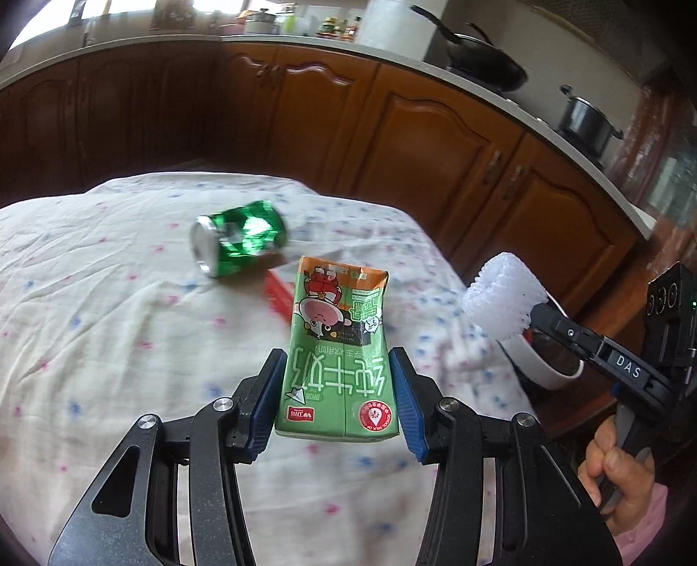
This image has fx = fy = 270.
1. Ranking the spot at [283, 413] and the cloth-covered table at [109, 348] by distance from the camera, which comes out farther?
the cloth-covered table at [109, 348]
2. Find the depth of the green milk carton at [337, 356].
10.8 centimetres
3. I need to know which of the crushed green can at [237, 237] and the spot at [178, 110] is farther from the camera.
the spot at [178, 110]
4. Need depth of the spot at [282, 246] from the camera.
22.5 centimetres
5. How far do you reckon the cloth-covered table at [109, 348] is from the green milk carton at [337, 356]?
16.2 centimetres
